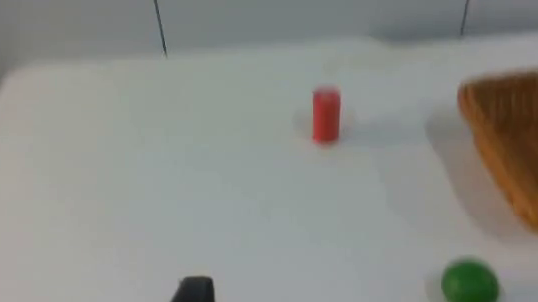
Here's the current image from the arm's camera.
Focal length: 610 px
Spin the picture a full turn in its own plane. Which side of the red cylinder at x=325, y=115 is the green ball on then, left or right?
right
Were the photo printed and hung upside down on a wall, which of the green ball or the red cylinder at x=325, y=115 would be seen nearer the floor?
the red cylinder
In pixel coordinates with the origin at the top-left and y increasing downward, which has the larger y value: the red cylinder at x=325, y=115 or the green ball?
the green ball
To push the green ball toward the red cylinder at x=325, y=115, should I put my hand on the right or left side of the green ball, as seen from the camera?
right
